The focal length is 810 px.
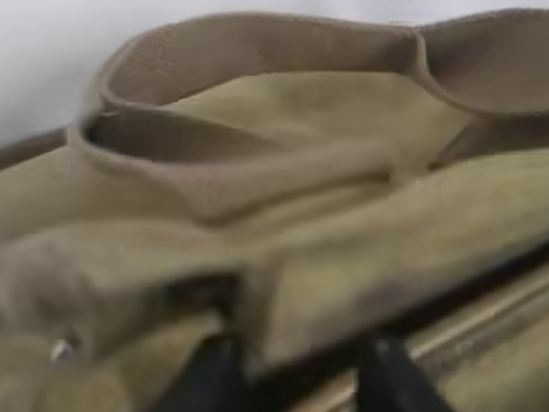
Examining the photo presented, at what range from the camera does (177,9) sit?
0.26 meters

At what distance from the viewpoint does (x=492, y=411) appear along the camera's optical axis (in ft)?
0.63

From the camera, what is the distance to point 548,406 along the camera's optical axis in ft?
0.66

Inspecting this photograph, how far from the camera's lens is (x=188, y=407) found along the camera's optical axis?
0.310 ft

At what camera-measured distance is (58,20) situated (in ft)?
0.79

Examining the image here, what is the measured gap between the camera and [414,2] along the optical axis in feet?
1.08

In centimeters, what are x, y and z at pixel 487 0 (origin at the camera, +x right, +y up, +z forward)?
(9.4, 9.1, 35.5)

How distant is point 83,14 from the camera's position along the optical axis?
246mm

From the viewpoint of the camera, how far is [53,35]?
0.24m

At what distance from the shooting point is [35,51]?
237mm
